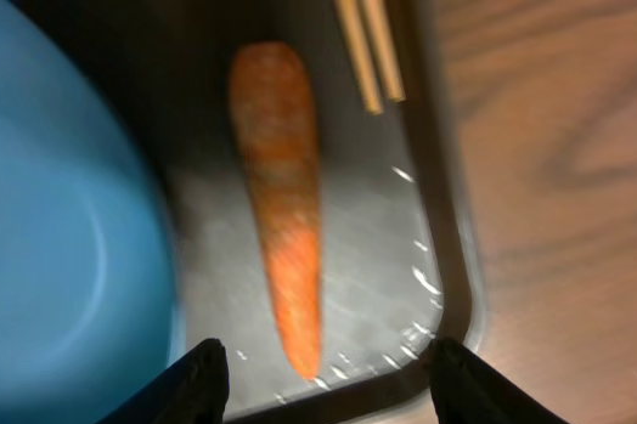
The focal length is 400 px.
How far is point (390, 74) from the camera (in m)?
0.146
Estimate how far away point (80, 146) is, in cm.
14.3
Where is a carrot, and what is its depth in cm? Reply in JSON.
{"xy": [271, 101], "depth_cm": 13.6}
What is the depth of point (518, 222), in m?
0.169
